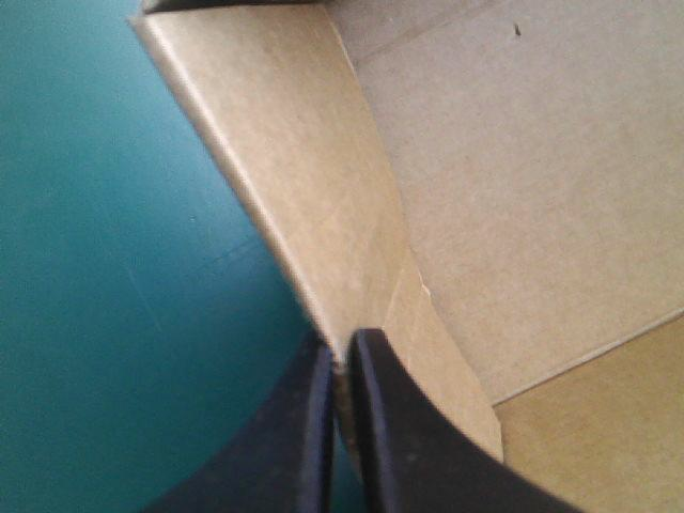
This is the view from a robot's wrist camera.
dist the surface at (58, 424) to the surface at (208, 198) (centimeters) = 12.8
camera-to-surface at (183, 459) distance (centimeters) = 25.4
the surface at (434, 477)-the surface at (124, 395) closer to camera = surface at (434, 477)
Euclidean distance the surface at (434, 477) to the surface at (183, 459) (centimeters) = 22.3
the surface at (58, 424) distance from viewpoint (centimeters) = 25.1
nearest to cam (the surface at (325, 441)|the surface at (208, 198)) = surface at (325, 441)
sensor-to-surface at (98, 248) distance (centimeters) = 26.1
